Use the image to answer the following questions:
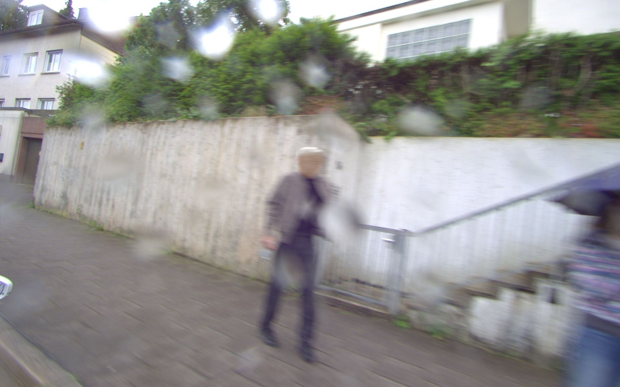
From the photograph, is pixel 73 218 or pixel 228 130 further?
pixel 73 218

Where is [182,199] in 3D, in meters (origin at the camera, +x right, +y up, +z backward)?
(-2.62, 0.05, -6.51)

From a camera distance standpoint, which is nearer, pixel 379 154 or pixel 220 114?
pixel 379 154

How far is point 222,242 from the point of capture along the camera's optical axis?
229 inches

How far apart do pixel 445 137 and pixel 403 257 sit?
2.60 metres

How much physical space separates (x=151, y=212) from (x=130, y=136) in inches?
82.2

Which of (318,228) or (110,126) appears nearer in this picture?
(318,228)

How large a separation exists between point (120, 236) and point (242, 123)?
14.0 feet

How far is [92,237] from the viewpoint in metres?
7.03

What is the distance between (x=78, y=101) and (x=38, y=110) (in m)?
8.06

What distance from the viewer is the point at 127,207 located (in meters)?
7.59

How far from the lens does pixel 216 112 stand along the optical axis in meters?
6.67

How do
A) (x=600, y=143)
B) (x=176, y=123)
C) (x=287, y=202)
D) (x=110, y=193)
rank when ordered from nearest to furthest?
(x=287, y=202) → (x=600, y=143) → (x=176, y=123) → (x=110, y=193)

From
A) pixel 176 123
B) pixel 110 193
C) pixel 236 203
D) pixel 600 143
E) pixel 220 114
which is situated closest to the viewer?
pixel 600 143

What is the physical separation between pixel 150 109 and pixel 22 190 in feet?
32.3

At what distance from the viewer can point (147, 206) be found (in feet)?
23.5

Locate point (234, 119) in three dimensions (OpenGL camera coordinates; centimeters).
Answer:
(-145, 149, -600)

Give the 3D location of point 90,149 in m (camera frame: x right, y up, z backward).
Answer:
(-6.15, 1.40, -8.87)

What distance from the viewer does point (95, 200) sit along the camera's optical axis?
27.7 ft

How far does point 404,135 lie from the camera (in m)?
5.80

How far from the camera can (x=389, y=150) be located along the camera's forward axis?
5684 millimetres

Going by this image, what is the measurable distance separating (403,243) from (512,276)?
1627 millimetres

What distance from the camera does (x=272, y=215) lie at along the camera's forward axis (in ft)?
9.90
